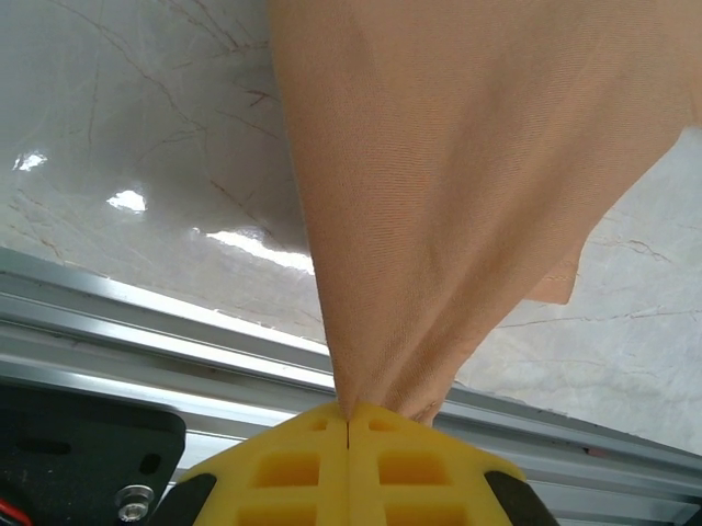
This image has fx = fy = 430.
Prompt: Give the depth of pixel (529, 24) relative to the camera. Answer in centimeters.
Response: 13.0cm

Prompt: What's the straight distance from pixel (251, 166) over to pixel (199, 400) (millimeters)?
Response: 94mm

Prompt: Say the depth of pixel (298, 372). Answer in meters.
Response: 0.181m

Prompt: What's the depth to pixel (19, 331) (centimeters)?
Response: 14.5cm

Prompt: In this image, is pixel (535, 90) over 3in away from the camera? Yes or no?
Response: Yes

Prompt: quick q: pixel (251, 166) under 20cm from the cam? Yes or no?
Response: Yes

